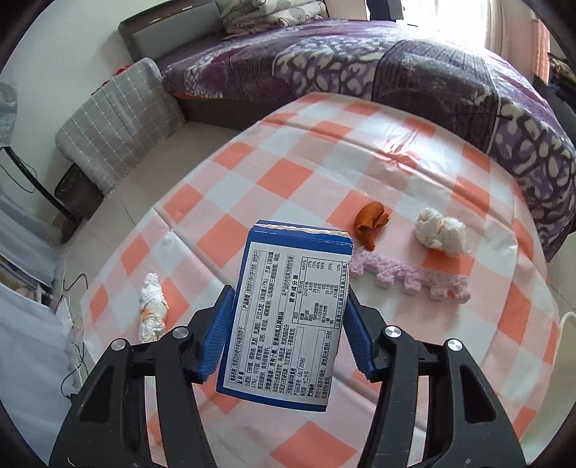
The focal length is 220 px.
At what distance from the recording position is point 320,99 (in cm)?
39.7

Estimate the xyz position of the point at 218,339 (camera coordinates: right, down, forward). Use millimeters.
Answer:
(-30, 44, 84)

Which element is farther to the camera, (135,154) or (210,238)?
(135,154)

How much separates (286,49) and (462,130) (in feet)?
1.63

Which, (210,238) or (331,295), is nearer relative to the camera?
(331,295)

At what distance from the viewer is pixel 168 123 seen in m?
1.02

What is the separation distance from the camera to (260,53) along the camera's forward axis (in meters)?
0.50

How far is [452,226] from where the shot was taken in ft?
0.54

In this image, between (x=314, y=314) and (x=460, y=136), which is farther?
(x=460, y=136)

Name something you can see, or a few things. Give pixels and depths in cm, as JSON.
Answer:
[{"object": "blue box", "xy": [288, 324], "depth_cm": 10.0}, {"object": "checked tablecloth", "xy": [288, 172], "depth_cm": 28.9}]

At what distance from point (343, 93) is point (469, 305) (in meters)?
0.47

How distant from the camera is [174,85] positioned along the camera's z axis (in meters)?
0.82

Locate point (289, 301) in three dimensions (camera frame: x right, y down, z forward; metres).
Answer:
(0.001, 0.032, 0.104)

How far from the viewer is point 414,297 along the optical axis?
17.9 cm

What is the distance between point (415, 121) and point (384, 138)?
101 mm

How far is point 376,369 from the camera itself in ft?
0.20

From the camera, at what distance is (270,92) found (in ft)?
1.79

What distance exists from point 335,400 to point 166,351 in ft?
0.51
